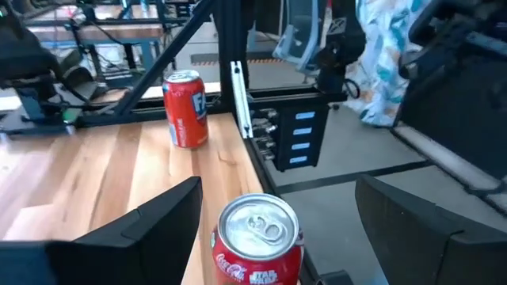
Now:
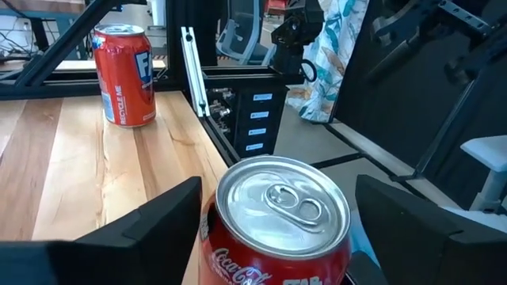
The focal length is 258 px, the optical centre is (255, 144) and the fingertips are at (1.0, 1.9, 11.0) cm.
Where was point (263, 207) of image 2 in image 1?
[245, 230]
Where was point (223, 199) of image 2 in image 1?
[222, 224]
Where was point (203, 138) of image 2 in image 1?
[244, 159]
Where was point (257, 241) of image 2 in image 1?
[239, 250]
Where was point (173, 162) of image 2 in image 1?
[218, 181]
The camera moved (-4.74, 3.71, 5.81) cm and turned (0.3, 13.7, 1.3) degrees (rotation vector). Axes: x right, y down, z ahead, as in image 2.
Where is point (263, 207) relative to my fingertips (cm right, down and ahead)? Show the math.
Same point in image 1: (245, 230)
Lens distortion: small
Without the rotation = (245, 230) rotated by (-0.3, -13.7, -1.3) degrees = (183, 236)
Shift in x = 183 - 263 = -80 px
Pixels from centre = 183 - 255 = -72 px
Depth = (focal length × move right - pixels from centre × move ahead) / shift = (258 × (-4.74) - (-72) × 5.81) / (-80) = (-1222.92 - (-418.32)) / (-80) = -804.6 / (-80) = 10.1 cm
Right of the camera = (x - centre x) × depth / focal length = (263 - 255) × 10.1 / 258 = 0.3 cm
Down from the camera = (y - centre y) × depth / focal length = (207 - 144) × 10.1 / 258 = 2.5 cm
Offset = (right, down, depth) - fingertips = (0.3, 2.5, 10.1) - (1.0, 1.9, 11.0) = (-0.7, 0.6, -0.9) cm
Is that point where the fingertips would close? yes
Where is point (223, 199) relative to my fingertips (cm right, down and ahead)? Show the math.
Same point in image 1: (222, 224)
Lens distortion: small
Without the rotation = (222, 224) rotated by (-0.3, -13.7, -1.3) degrees = (158, 232)
Shift in x = 158 - 223 = -65 px
Pixels from centre = 158 - 255 = -97 px
Depth = (focal length × move right - pixels from centre × move ahead) / shift = (258 × (-4.74) - (-97) × 5.81) / (-65) = (-1222.92 - (-563.57)) / (-65) = -659.35 / (-65) = 10.1 cm
Right of the camera = (x - centre x) × depth / focal length = (223 - 255) × 10.1 / 258 = -1.3 cm
Down from the camera = (y - centre y) × depth / focal length = (199 - 144) × 10.1 / 258 = 2.2 cm
Offset = (right, down, depth) - fingertips = (-1.3, 2.2, 10.1) - (1.0, 1.9, 11.0) = (-2.3, 0.3, -0.9) cm
Is that point where the fingertips would close? maybe
